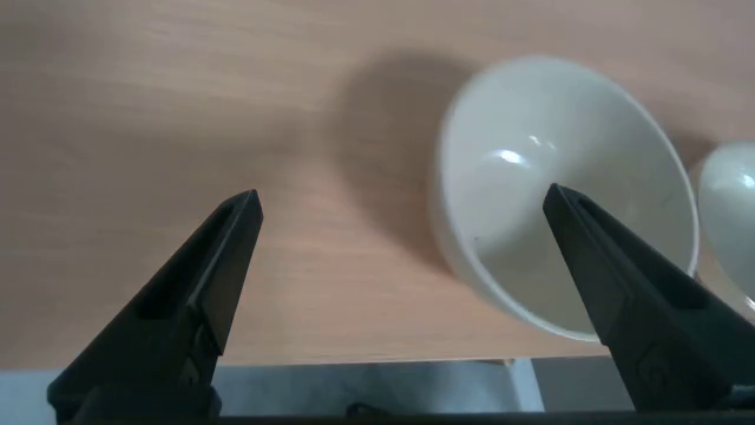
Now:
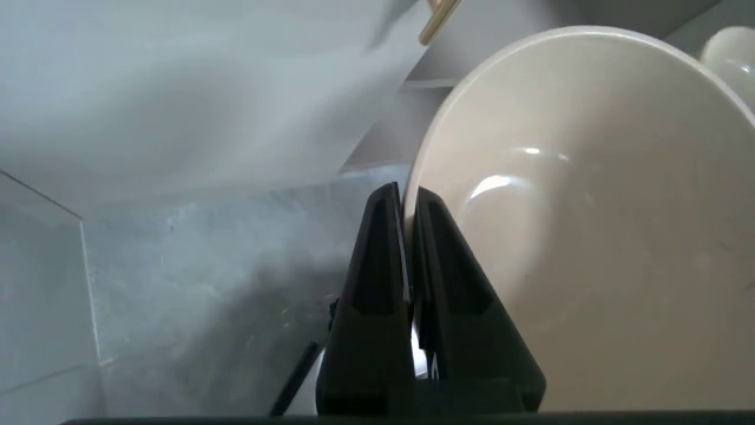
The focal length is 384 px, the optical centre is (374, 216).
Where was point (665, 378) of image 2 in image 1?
out of view
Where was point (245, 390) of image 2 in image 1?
out of view
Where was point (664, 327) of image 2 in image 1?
out of view
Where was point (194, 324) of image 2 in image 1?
out of view
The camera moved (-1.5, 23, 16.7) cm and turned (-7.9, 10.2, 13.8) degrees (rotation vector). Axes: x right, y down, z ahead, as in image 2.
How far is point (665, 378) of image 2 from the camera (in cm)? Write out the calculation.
Same point in image 1: out of view, so can't triangulate
Depth ~ 12.7 cm
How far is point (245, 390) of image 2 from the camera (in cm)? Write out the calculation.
Same point in image 1: out of view, so can't triangulate
Depth ~ 68.6 cm
